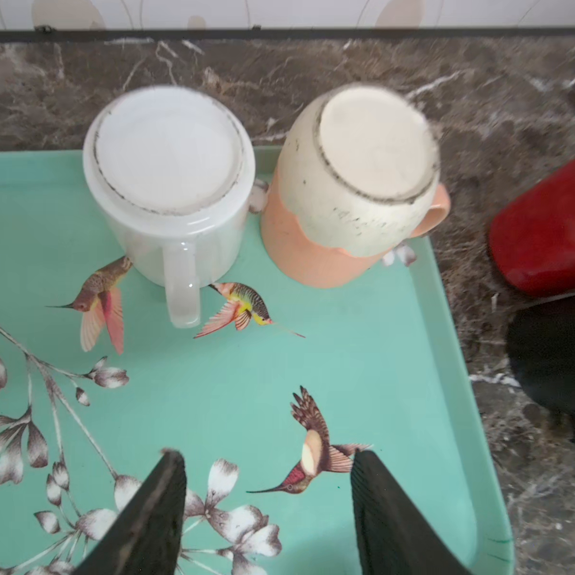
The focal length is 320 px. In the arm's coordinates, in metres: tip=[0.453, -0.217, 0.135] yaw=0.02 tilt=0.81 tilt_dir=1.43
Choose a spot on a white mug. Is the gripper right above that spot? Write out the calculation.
White mug: pixel (169, 160)
Going straight down, the gripper lands at: (235, 438)
Gap right in the picture: about -0.041 m
Gap up in the picture: about 0.122 m
Picture right, in the arm's axes = (cos(yaw), sin(yaw)) = (cos(0.02), sin(0.02)) = (1.000, 0.020)
Picture up, in the arm's axes = (-sin(yaw), cos(yaw)) = (-0.020, 1.000)
Move = gap right * picture right + gap up * picture up = -0.041 * (1.000, 0.020) + 0.122 * (-0.020, 1.000) = (-0.043, 0.121) m
New position = tip + move = (0.453, -0.217) + (-0.043, 0.121) = (0.410, -0.096) m
Length of the move = sqrt((-0.043)^2 + 0.121^2) = 0.128 m
Lined up (within 0.02 m)? 0.128 >= 0.02, so no
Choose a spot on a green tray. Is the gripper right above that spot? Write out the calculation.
Green tray: pixel (212, 389)
Going straight down, the gripper lands at: (235, 438)
Gap right in the picture: about -0.015 m
Gap up in the picture: about 0.028 m
Picture right, in the arm's axes = (cos(yaw), sin(yaw)) = (cos(0.02), sin(0.02)) = (1.000, 0.020)
Picture up, in the arm's axes = (-sin(yaw), cos(yaw)) = (-0.020, 1.000)
Move = gap right * picture right + gap up * picture up = -0.015 * (1.000, 0.020) + 0.028 * (-0.020, 1.000) = (-0.016, 0.028) m
New position = tip + move = (0.453, -0.217) + (-0.016, 0.028) = (0.437, -0.189) m
Length of the move = sqrt((-0.016)^2 + 0.028^2) = 0.032 m
Lined up (within 0.02 m)? 0.032 >= 0.02, so no
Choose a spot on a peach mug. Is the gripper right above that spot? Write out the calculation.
Peach mug: pixel (365, 149)
Going straight down, the gripper lands at: (235, 438)
Gap right in the picture: about 0.054 m
Gap up in the picture: about 0.129 m
Picture right, in the arm's axes = (cos(yaw), sin(yaw)) = (cos(0.02), sin(0.02)) = (1.000, 0.020)
Picture up, in the arm's axes = (-sin(yaw), cos(yaw)) = (-0.020, 1.000)
Move = gap right * picture right + gap up * picture up = 0.054 * (1.000, 0.020) + 0.129 * (-0.020, 1.000) = (0.051, 0.130) m
New position = tip + move = (0.453, -0.217) + (0.051, 0.130) = (0.504, -0.087) m
Length of the move = sqrt(0.051^2 + 0.130^2) = 0.140 m
Lined up (within 0.02 m)? 0.140 >= 0.02, so no
